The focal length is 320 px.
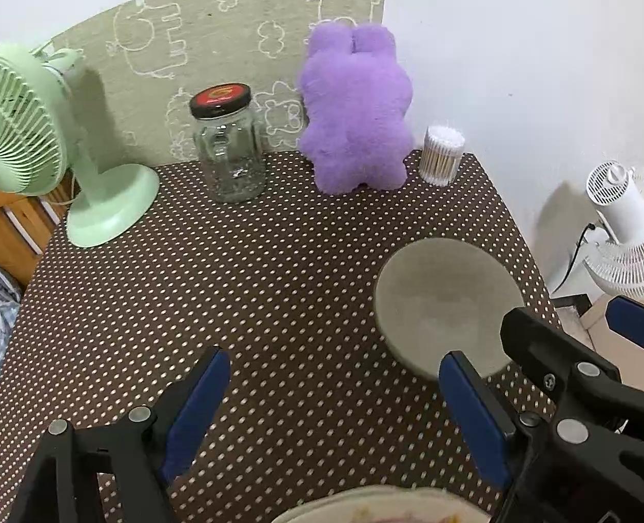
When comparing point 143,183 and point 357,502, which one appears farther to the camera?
point 143,183

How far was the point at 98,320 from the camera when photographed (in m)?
0.289

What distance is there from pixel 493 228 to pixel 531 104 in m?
0.264

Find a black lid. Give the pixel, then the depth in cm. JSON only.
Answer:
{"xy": [219, 101], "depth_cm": 29.1}

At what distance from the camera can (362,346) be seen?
274 millimetres

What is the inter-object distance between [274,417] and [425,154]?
36.1 cm

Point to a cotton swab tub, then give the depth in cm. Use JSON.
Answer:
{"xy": [443, 154], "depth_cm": 37.1}

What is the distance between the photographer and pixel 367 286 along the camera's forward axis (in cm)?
31.4

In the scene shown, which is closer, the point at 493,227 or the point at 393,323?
the point at 393,323

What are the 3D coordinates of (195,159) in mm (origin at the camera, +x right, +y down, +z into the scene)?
(-211, -168, 474)

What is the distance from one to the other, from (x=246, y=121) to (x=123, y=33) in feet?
0.836

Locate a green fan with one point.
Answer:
[16,138]

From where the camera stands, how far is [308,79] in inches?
12.93

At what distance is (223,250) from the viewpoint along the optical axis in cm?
34.7

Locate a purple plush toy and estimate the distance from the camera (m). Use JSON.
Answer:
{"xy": [355, 113], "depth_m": 0.328}

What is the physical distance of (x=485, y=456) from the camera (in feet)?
0.225

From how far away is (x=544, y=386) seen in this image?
6.9 cm

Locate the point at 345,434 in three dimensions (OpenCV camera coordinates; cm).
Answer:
(1.8, 13.9, 22.7)

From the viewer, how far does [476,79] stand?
378 mm

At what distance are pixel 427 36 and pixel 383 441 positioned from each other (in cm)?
47.4

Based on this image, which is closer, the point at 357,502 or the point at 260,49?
the point at 357,502
